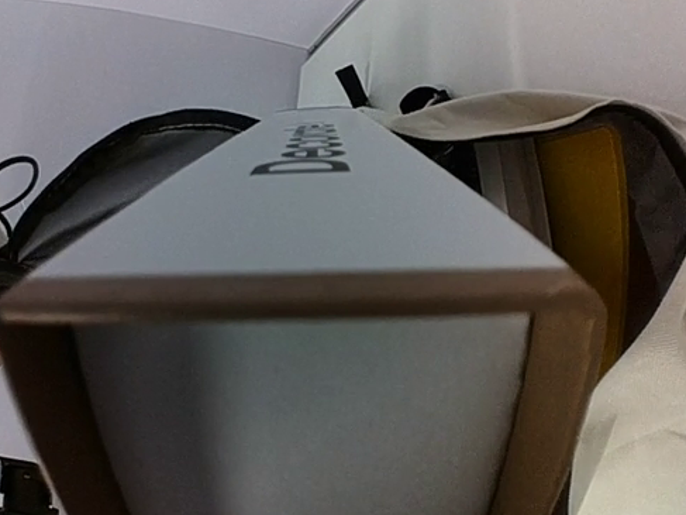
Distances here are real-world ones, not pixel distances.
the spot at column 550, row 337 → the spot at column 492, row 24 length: 419 mm
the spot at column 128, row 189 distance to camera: 260 mm
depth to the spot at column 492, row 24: 383 mm
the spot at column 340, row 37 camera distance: 704 mm
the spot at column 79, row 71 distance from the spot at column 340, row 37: 450 mm
